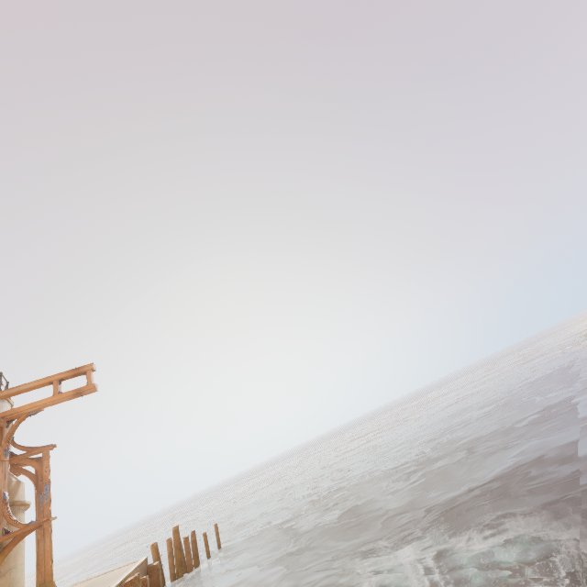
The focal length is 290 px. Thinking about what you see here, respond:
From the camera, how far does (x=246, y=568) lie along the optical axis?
540 inches

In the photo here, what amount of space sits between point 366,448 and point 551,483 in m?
31.7

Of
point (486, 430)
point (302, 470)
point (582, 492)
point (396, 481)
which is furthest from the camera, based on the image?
point (302, 470)

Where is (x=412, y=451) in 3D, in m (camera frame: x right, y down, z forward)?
(9.03, 12.03, 22.31)

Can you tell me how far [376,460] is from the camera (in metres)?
25.5

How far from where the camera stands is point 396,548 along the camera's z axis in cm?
911

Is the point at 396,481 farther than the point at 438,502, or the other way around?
the point at 396,481

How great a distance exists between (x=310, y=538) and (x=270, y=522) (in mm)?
9274

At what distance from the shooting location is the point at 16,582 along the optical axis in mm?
8641

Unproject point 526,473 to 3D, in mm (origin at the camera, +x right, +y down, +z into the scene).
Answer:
(7934, 6126, 9977)

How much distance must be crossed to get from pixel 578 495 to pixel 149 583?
1355 centimetres

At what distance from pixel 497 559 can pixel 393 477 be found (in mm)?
12404

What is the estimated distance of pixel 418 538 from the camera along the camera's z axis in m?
9.04

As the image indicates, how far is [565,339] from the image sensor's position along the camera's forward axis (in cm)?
6378

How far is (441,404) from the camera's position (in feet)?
158

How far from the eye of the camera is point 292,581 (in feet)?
33.5

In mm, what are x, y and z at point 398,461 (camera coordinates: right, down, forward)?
(7542, 12087, 21078)

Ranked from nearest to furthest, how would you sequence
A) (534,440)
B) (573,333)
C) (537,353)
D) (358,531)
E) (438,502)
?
(438,502)
(358,531)
(534,440)
(537,353)
(573,333)

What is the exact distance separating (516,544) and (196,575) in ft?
44.1

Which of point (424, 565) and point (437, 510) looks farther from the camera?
point (437, 510)

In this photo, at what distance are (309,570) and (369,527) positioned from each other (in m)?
2.79

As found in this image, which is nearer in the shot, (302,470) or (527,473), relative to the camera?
(527,473)

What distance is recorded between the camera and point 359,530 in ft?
38.9
